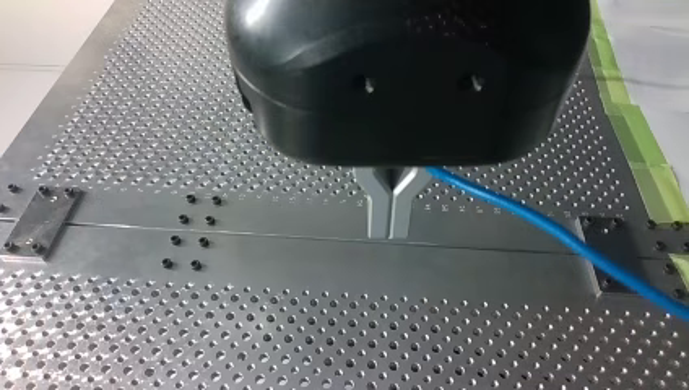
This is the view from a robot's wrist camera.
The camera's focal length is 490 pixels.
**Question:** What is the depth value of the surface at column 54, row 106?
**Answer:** approx. 68.1 cm

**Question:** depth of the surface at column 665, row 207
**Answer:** approx. 57.8 cm

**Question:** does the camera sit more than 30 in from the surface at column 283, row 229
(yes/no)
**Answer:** no

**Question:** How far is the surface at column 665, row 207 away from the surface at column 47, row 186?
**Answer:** approx. 72.6 cm

